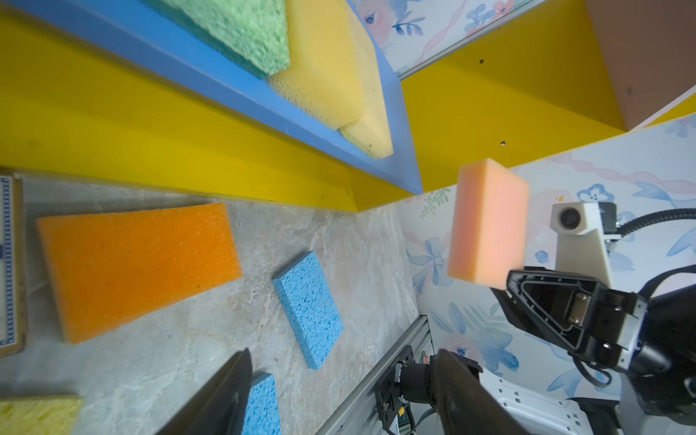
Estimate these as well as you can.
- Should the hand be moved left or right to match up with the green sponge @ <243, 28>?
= left
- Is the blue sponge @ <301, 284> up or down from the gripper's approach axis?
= down
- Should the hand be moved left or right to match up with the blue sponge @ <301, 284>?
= left
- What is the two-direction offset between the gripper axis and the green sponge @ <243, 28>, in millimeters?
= 39 left; 110 up
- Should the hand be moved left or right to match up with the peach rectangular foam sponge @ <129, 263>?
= left
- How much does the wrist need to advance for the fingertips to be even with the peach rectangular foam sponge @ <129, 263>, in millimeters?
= 77
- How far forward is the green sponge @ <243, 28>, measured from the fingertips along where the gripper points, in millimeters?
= 61
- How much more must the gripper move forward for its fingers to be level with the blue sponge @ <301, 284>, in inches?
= 7.1
